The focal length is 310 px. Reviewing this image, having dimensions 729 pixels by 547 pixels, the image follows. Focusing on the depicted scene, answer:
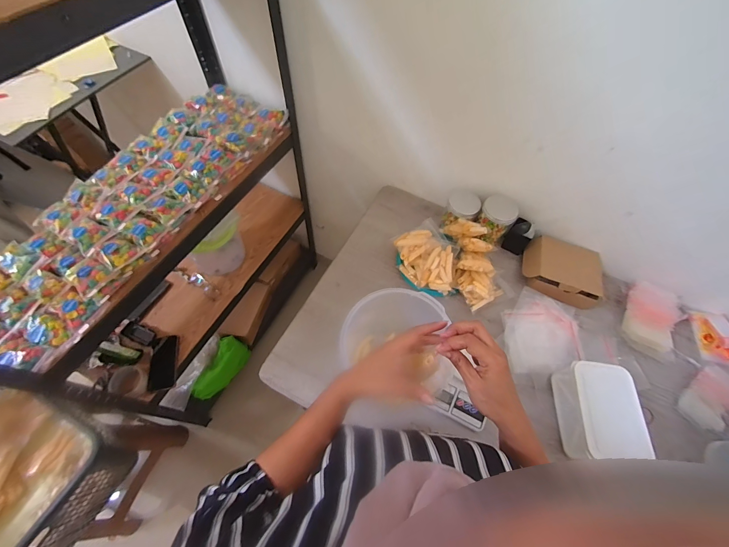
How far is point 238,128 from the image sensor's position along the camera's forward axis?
93.0cm

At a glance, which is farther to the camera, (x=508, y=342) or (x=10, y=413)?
(x=10, y=413)

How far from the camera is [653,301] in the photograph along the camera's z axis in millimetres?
808

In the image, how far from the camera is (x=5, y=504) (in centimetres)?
78.6

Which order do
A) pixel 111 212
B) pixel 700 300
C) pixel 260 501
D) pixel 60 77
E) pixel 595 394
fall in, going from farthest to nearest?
pixel 60 77
pixel 700 300
pixel 111 212
pixel 595 394
pixel 260 501

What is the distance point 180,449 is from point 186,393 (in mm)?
300

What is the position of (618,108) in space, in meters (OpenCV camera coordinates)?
(0.505, -0.328, 0.627)

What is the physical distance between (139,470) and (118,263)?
0.911m

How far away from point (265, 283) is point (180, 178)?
68.0 cm

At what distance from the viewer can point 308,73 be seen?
0.857m

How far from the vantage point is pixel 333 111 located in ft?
3.082

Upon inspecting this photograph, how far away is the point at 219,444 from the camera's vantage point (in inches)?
55.02

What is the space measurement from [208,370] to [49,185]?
103.3 cm

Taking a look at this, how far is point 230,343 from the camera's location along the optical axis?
4.131 ft

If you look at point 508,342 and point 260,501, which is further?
point 508,342

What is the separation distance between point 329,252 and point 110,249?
92.8cm

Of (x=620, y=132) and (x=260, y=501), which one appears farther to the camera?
(x=620, y=132)

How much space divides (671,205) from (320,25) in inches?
34.60

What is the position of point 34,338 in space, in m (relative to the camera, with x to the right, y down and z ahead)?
(-0.649, 0.128, 0.620)

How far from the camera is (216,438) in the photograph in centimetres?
137.6

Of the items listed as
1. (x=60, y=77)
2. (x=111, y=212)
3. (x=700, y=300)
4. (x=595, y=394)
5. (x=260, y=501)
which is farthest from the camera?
(x=60, y=77)

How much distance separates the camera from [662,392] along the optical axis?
2.411 ft

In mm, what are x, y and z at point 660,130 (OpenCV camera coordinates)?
(543, -261, 577)
